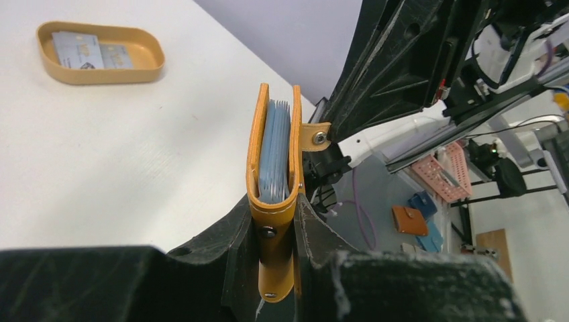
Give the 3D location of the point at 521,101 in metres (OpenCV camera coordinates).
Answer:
(0.470, -0.127, 0.580)

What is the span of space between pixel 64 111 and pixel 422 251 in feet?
2.832

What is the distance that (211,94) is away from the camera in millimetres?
644

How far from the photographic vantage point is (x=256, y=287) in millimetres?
104

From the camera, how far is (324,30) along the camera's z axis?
72.9cm

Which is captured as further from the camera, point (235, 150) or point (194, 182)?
point (235, 150)

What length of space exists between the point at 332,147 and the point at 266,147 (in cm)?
44.8

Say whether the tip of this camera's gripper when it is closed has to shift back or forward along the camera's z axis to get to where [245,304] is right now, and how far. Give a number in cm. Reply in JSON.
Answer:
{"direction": "back", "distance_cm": 7.0}

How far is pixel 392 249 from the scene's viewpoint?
750 mm

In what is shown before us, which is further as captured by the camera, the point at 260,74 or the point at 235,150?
the point at 260,74

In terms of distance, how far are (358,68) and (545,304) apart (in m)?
2.628

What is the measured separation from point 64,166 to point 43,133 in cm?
6.1

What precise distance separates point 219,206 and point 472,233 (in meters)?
2.874

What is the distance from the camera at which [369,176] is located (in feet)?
2.736

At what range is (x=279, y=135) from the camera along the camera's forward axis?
0.122 m

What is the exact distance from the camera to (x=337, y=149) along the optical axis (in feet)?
1.804

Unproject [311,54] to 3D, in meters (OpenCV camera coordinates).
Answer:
(0.060, -0.297, 0.782)

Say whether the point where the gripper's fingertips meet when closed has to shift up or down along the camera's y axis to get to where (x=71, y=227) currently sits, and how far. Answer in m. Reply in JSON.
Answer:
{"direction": "down", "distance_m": 0.071}

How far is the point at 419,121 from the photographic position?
0.500 meters

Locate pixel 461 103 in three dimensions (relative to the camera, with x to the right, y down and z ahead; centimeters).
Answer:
(28.7, -10.1, 47.7)

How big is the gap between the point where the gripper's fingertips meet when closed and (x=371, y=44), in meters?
0.117

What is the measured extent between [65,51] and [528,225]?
3022mm

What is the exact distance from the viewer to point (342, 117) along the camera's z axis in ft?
0.617

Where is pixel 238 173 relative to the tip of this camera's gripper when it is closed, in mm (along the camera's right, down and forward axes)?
(-97, 2, 441)

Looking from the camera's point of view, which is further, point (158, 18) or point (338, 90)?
point (158, 18)

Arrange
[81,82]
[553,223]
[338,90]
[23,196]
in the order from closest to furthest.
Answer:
[338,90], [23,196], [81,82], [553,223]

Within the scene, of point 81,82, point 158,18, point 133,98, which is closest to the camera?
point 81,82
